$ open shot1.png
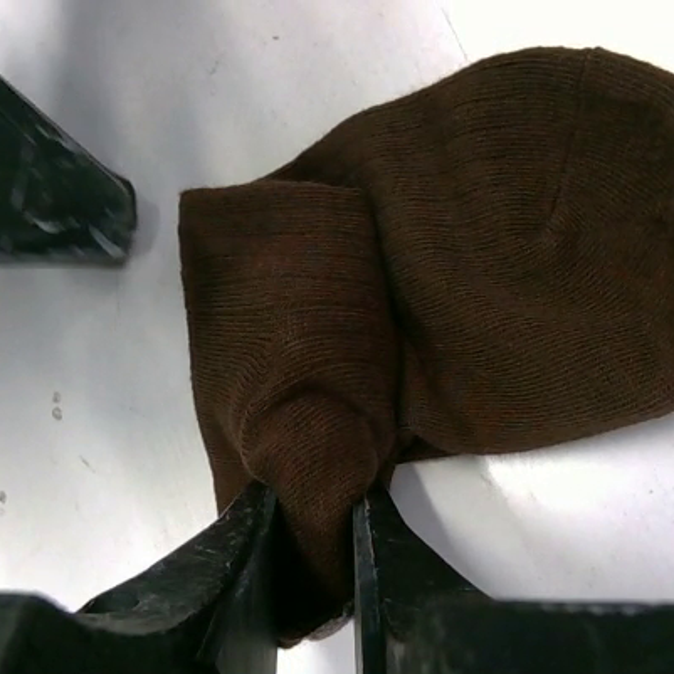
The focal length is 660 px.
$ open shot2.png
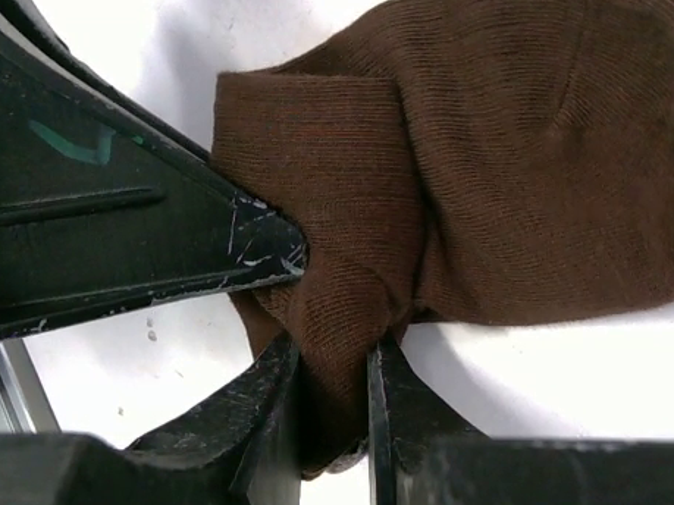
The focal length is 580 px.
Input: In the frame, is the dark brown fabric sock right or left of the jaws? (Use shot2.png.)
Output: right
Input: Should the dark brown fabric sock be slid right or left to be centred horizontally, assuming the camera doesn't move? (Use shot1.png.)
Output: left
